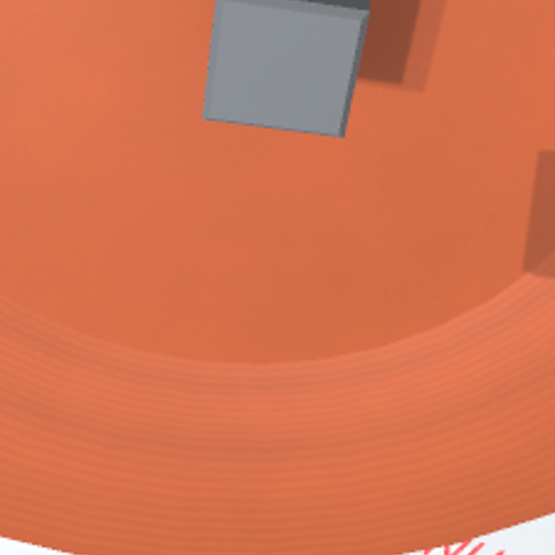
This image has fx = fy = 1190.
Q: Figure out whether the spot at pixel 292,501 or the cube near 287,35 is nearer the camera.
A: The cube near 287,35
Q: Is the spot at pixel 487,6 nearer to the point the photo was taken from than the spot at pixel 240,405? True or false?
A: True
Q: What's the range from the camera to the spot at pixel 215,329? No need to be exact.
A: Approximately 247 mm
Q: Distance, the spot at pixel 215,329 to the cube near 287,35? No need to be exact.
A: Approximately 84 mm
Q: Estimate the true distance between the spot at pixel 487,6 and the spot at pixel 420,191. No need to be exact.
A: Approximately 40 mm
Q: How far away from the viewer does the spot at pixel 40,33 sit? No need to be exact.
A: Approximately 205 mm
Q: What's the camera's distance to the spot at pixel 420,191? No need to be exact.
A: Approximately 224 mm
